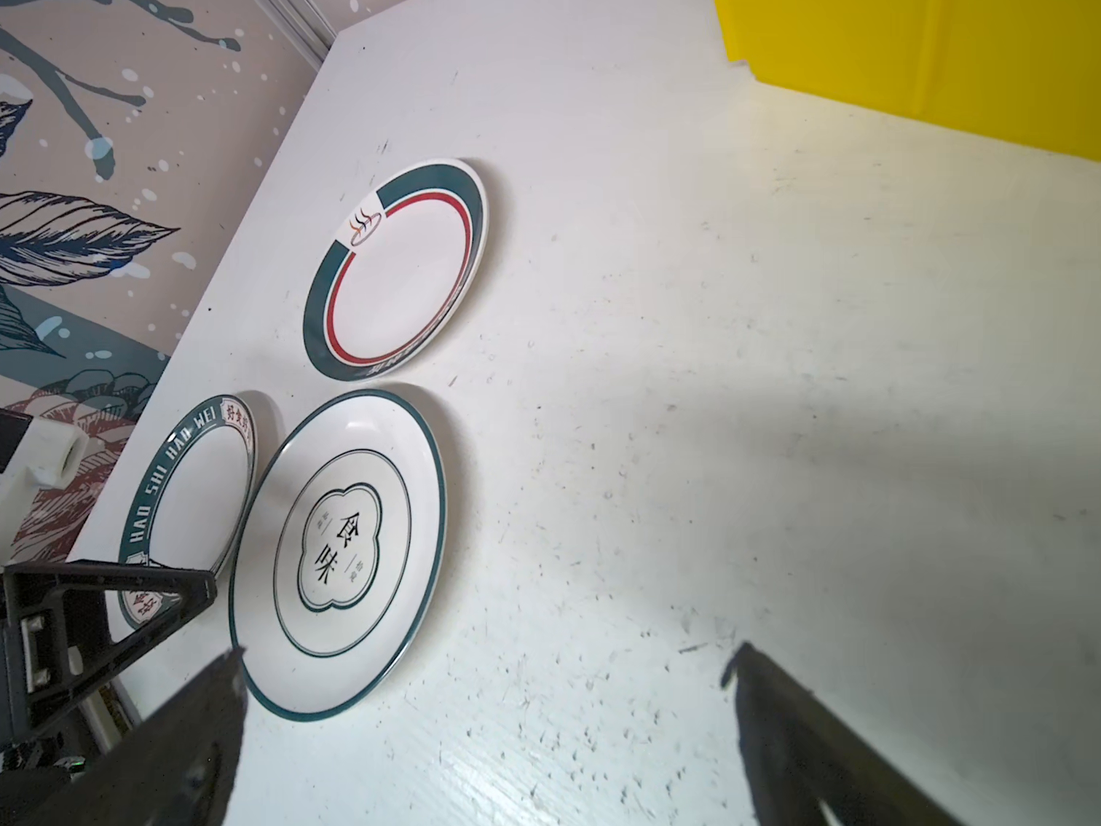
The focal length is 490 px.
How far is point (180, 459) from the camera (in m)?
0.454
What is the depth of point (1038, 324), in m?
0.173
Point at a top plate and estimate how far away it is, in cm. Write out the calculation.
Location: (399, 265)
Endpoints: (339, 379), (455, 159)
Apparent size = sqrt((455 - 339)^2 + (379 - 159)^2) = 249 px
Physical size: about 17.7 cm
Depth = focal length * physical size / apparent size = 490 * 17.7 / 249 = 34.8 cm
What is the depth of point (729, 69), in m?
0.287
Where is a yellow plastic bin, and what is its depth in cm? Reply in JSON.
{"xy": [1040, 55], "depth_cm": 16.5}
